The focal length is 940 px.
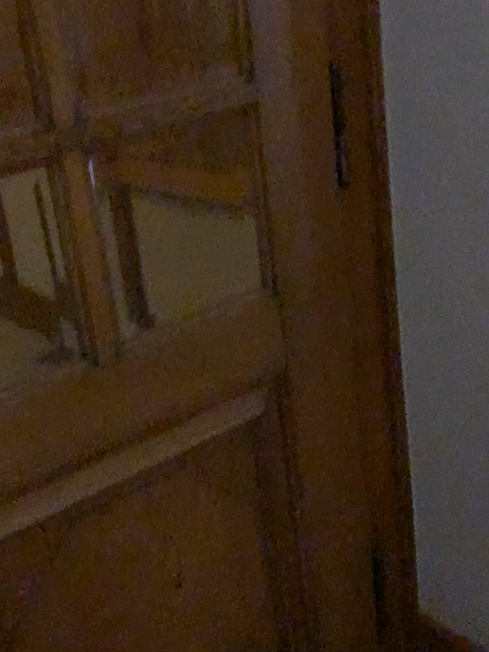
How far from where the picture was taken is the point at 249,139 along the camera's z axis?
5.23 feet

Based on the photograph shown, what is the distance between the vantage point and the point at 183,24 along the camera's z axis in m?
2.91

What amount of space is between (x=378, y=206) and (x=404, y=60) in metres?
0.28

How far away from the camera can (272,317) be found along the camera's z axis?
1689mm

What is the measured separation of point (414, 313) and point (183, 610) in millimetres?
708

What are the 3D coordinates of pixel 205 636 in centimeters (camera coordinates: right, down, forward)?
(-7, 58, 178)

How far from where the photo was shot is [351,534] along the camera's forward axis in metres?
1.97

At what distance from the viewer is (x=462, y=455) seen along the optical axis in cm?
187

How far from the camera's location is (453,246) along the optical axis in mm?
1710

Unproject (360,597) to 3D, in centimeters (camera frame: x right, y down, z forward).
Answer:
(24, 57, 204)

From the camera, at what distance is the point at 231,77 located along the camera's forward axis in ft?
9.14

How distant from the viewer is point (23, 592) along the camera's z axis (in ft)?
4.89

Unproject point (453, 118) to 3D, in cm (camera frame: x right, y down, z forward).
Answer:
(36, -36, 161)

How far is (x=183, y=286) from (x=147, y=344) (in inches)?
74.8

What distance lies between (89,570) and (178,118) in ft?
5.79

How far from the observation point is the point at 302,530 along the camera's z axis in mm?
1872
